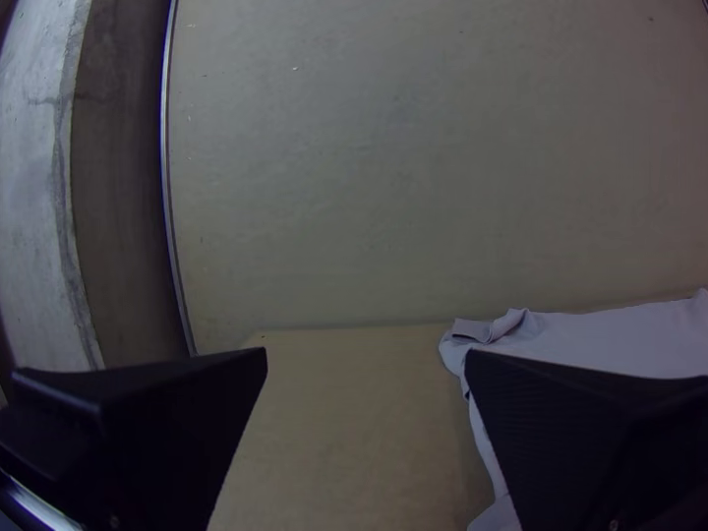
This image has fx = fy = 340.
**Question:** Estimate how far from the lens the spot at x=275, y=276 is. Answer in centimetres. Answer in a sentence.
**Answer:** From the lens, the spot at x=275, y=276 is about 59.9 centimetres away.

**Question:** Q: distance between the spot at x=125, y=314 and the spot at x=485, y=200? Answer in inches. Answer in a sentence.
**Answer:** A straight line from the spot at x=125, y=314 to the spot at x=485, y=200 would be 26.1 inches long.

